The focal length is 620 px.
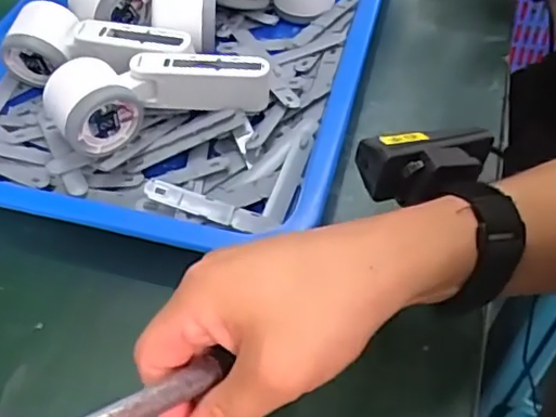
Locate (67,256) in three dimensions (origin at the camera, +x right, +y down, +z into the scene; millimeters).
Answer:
(-144, 32, 425)

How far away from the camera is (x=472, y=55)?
543mm

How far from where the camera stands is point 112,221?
0.39 meters

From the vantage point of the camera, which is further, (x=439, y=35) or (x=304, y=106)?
(x=439, y=35)

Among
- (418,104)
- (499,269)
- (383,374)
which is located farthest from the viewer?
(418,104)

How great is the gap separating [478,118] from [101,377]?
0.33m

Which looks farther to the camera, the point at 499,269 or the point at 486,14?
the point at 486,14

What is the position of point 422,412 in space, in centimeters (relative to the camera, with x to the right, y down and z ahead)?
(7.7, 10.8, 35.4)

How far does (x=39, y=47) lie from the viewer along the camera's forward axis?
48.5 cm

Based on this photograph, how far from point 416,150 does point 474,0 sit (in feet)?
1.09

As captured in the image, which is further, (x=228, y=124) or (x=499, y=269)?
(x=228, y=124)

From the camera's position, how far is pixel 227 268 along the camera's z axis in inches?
10.82

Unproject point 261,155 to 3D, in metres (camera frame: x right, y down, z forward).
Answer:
(-0.012, -0.040, 0.453)

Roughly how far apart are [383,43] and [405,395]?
321 millimetres

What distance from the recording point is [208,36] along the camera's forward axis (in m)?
0.55

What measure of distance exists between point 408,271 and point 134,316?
7.64 inches

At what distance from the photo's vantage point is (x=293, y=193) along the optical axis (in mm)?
433

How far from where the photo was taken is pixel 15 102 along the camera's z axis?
1.712 feet

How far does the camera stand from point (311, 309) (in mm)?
262

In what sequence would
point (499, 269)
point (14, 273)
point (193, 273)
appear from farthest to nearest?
point (14, 273)
point (499, 269)
point (193, 273)

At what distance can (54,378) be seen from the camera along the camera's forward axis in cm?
36.9

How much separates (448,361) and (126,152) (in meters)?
0.26

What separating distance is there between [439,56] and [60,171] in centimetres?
33.4
